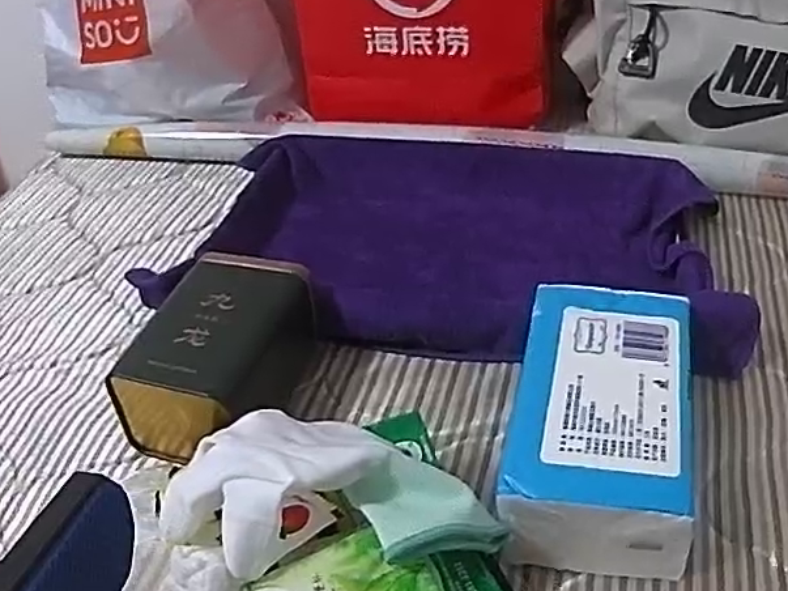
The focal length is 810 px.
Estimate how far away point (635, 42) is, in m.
0.670
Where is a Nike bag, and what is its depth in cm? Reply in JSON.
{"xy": [694, 42], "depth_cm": 64.6}
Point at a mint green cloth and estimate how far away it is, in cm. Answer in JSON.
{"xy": [418, 507], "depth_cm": 33.0}
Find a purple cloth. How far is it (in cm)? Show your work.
Pixel: (426, 242)
Endpoints: (210, 233), (711, 266)
Span in pixels = sqrt((711 - 210)^2 + (266 - 233)^2) = 502 px
Actual span ≈ 34.9 cm
Distance from the camera = focal length * actual span / span in pixels = 810 * 34.9 / 502 = 56.3 cm
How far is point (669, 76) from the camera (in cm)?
65.7
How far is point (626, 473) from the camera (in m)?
0.346
